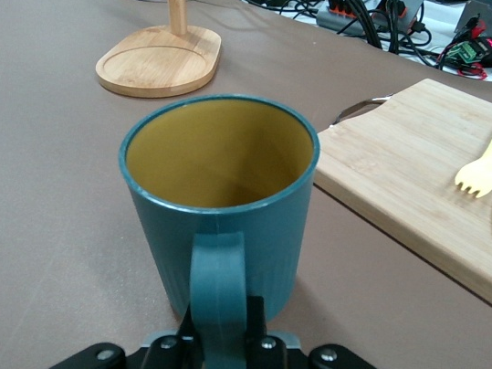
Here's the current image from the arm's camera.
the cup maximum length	12.0 cm.
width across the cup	7.2 cm.
